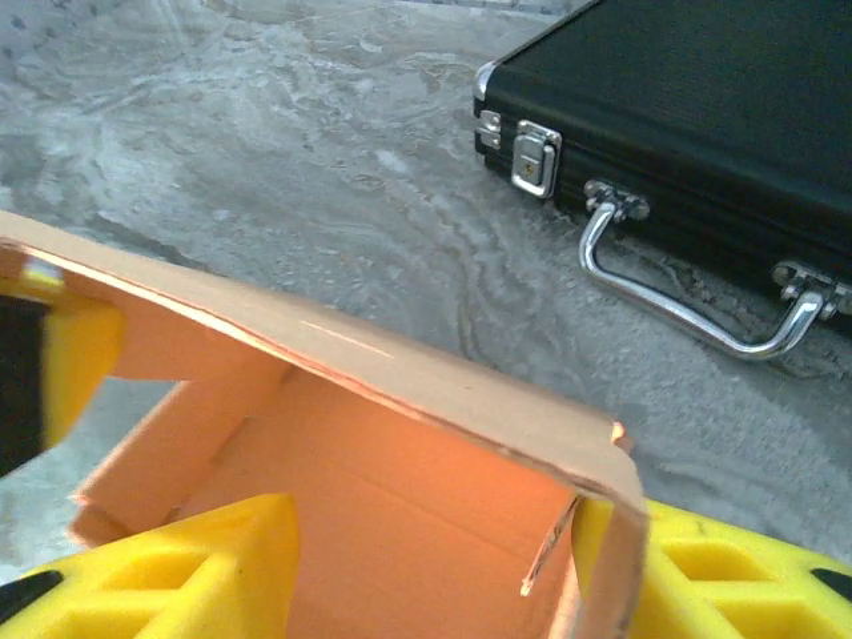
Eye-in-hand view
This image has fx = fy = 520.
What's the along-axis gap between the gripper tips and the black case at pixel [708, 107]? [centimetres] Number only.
19.4
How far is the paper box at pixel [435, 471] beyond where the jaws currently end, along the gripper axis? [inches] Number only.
3.6
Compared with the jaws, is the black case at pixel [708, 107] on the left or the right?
right
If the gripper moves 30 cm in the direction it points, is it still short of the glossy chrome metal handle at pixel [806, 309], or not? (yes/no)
no
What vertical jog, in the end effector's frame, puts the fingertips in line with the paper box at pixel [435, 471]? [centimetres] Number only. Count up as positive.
-7.0
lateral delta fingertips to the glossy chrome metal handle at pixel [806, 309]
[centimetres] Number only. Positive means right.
15.4
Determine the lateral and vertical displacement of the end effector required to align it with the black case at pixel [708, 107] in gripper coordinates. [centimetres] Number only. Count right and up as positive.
[13.3, 5.9]
